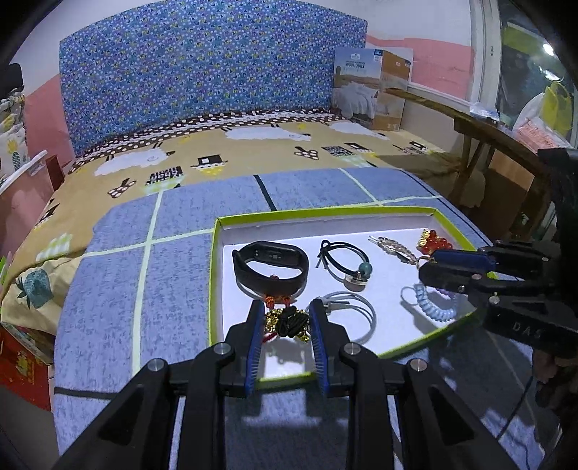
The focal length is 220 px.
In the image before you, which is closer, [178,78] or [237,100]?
[178,78]

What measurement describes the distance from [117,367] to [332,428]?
6.30 inches

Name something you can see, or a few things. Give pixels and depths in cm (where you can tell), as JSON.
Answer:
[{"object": "green-rimmed white tray", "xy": [216, 275]}, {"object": "patterned headboard", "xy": [202, 68], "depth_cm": 83.9}, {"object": "grey hair tie", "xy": [357, 314]}, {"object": "bead", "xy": [365, 269], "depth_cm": 19.1}, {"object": "black wristband", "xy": [270, 265], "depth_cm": 20.6}, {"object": "sheep-print bedsheet", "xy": [252, 144], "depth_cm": 70.3}]

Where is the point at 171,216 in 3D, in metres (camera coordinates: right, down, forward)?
(-0.147, -0.042, 0.259)

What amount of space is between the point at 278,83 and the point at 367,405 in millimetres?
1453

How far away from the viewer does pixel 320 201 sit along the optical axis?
29.2cm

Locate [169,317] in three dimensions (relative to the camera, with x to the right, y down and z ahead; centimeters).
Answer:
(-9.5, 5.6, 15.8)

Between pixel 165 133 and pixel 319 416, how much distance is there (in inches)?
46.06

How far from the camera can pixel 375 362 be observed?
0.067 meters

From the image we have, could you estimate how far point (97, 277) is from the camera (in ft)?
0.572

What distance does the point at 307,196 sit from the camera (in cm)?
30.1

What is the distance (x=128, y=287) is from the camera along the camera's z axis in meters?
0.172

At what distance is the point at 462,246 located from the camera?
0.688ft

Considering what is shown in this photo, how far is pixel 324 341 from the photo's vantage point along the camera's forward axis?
3.27 inches

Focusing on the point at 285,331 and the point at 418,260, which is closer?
the point at 285,331

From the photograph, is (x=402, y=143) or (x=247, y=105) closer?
(x=402, y=143)

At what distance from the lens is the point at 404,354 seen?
0.460 feet

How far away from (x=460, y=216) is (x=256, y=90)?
124.2 centimetres
